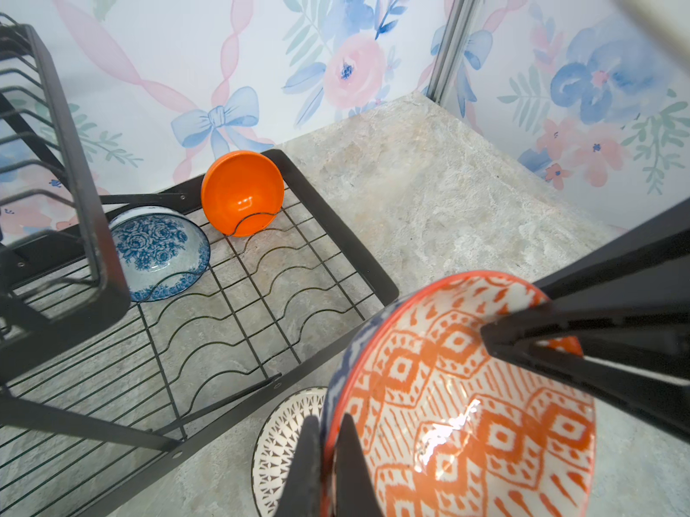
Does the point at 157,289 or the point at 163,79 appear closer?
the point at 157,289

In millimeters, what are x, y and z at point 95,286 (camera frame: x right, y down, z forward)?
(-95, 10, 104)

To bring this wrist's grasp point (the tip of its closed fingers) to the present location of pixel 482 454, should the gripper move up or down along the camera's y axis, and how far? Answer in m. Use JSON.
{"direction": "down", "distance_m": 0.033}

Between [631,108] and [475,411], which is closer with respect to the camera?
[475,411]

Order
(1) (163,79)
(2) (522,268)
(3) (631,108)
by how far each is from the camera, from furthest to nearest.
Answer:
(3) (631,108), (2) (522,268), (1) (163,79)

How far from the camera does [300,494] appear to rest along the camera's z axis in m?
0.06

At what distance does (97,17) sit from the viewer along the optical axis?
30.8 centimetres

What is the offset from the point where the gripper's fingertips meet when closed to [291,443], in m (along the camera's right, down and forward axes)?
(-0.046, 0.117, 0.185)

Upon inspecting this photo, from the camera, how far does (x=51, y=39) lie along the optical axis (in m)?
0.30

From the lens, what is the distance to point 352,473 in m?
0.07

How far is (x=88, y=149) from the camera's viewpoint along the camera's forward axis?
376 millimetres

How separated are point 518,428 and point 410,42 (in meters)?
0.66

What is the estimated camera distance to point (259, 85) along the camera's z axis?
18.32 inches

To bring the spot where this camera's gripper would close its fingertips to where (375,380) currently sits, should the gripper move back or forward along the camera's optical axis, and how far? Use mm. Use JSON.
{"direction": "forward", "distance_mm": 35}

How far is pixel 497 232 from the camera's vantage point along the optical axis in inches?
18.77

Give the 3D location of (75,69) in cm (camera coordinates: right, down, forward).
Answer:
(-31.6, -20.7, 32.3)

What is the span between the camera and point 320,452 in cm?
7.7

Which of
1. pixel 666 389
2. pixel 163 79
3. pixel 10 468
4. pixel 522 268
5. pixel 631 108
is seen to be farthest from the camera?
pixel 631 108

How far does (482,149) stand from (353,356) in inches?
23.93

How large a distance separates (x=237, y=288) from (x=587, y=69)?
0.63 m

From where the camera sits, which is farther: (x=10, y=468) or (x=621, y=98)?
(x=621, y=98)

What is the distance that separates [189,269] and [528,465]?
0.37 m

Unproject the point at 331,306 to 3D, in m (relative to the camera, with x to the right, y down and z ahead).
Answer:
(-0.019, 0.059, 0.376)

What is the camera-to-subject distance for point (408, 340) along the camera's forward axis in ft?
0.44

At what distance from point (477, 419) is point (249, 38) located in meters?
0.50

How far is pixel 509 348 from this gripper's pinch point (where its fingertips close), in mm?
85

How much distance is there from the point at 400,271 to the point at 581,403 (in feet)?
0.98
